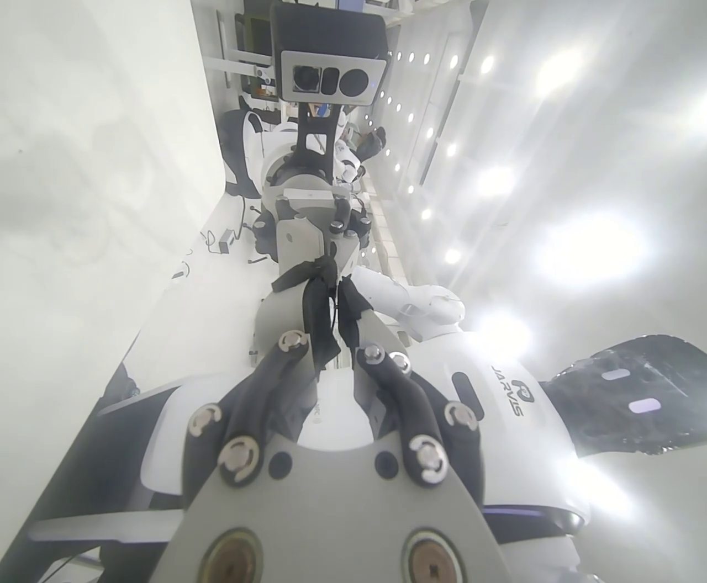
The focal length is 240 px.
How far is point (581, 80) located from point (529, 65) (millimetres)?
932mm.
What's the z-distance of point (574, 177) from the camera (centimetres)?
334.4cm.
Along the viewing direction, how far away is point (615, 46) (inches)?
116.7in.
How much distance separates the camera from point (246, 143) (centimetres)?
200.5cm.
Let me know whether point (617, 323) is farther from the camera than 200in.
No.
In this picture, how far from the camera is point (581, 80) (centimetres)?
325.8cm.
